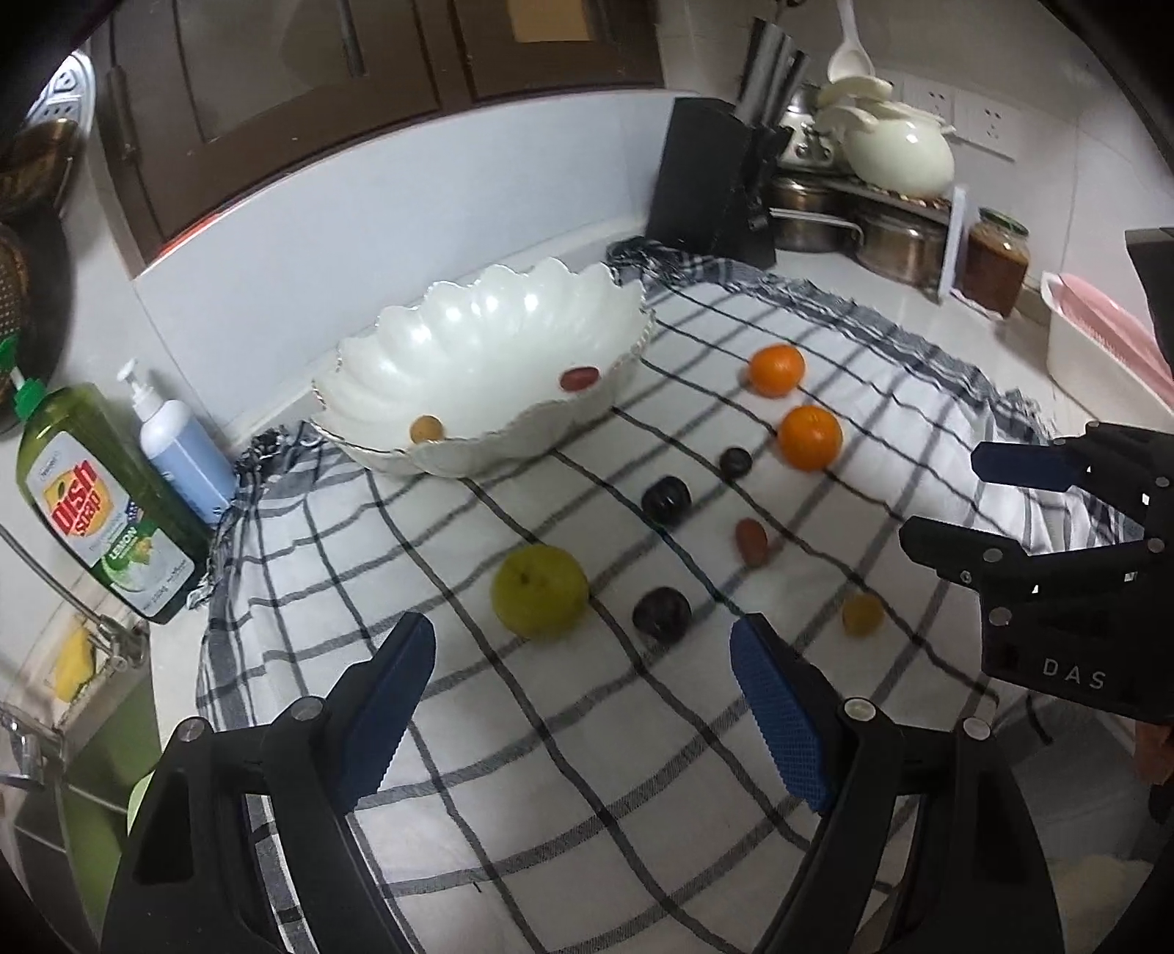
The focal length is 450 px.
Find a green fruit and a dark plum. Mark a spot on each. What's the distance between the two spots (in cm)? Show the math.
Green fruit: pixel (540, 591), depth ≈ 20.4 cm
Dark plum: pixel (662, 613), depth ≈ 20.7 cm
Offset across the image ≈ 5.9 cm
Depth offset = 20.7 − 20.4 = 0.3 cm
Straight-line distance = √(offset across the image² + depth offset²) = √(5.9² + 0.3²) = 5.9 cm
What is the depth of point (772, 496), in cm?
26.4
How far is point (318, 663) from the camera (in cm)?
23.4
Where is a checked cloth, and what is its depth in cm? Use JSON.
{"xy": [661, 771], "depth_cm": 17.4}
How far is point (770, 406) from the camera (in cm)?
31.9
